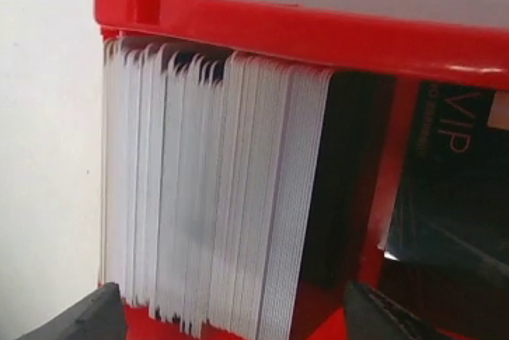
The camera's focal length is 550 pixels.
Turned a quarter turn counterclockwise, would the credit cards near (211,214) sit above the dark card near (491,214) in the picture?
Answer: no
Numbering the items starting from the image's left edge, which gets number 1, the dark card near (491,214) or the credit cards near (211,214)?
Answer: the credit cards
